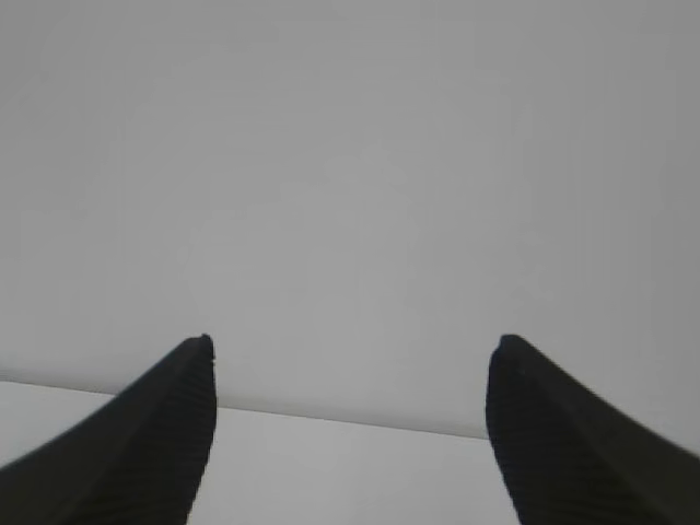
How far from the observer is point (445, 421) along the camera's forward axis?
0.544m

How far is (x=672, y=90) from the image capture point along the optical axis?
15.33 inches

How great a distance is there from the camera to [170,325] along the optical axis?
539mm

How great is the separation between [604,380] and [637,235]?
0.150m

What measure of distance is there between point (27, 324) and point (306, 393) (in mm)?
296

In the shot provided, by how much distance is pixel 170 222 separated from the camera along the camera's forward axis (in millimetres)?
496

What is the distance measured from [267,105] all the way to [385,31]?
0.369ft

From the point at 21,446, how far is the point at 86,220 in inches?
9.25

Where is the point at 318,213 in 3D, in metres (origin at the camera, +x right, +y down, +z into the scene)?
(-0.030, -0.026, 0.477)

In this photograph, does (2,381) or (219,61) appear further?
(2,381)

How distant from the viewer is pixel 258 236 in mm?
491

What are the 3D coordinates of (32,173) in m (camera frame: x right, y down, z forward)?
(-0.292, -0.063, 0.493)

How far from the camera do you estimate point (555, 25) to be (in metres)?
0.383

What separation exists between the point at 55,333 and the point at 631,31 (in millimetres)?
585

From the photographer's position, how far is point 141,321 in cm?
54.1

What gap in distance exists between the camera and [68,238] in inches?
20.27

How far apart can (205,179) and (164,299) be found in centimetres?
13.3

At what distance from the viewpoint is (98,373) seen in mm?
579

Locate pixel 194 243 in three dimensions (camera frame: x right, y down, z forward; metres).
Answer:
(-0.148, 0.000, 0.501)
